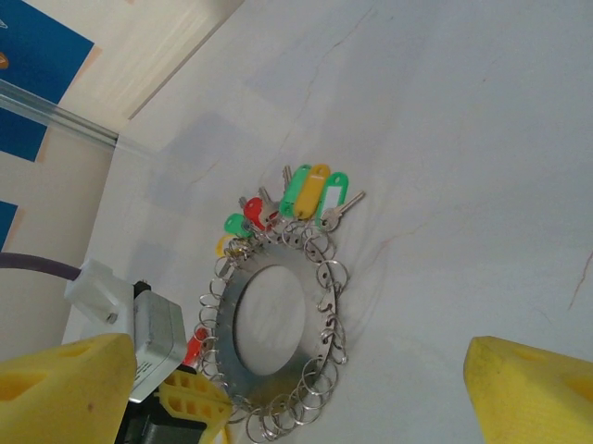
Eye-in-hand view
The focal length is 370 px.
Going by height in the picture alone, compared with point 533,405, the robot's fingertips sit higher.
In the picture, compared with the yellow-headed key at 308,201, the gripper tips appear lower.
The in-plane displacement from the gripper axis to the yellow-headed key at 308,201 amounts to 7 millimeters right and 45 millimeters down.
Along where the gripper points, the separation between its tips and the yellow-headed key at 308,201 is 202 millimeters.
